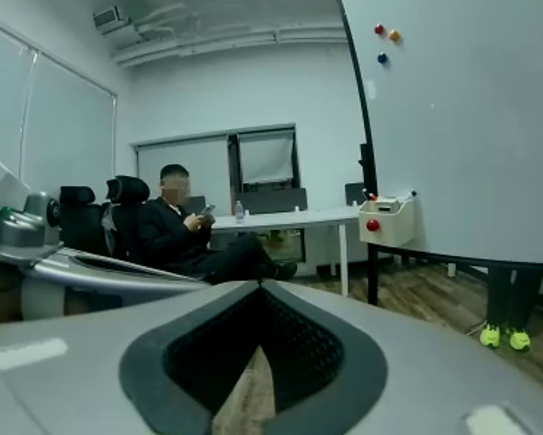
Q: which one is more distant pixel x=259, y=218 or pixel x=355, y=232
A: Pixel x=355, y=232.
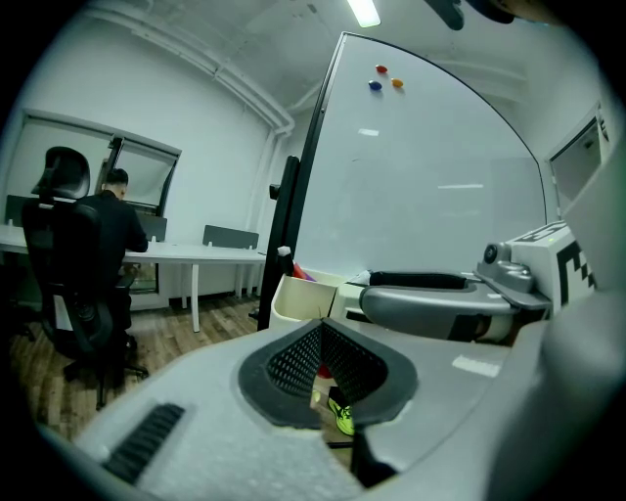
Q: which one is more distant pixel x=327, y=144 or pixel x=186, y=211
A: Pixel x=186, y=211.
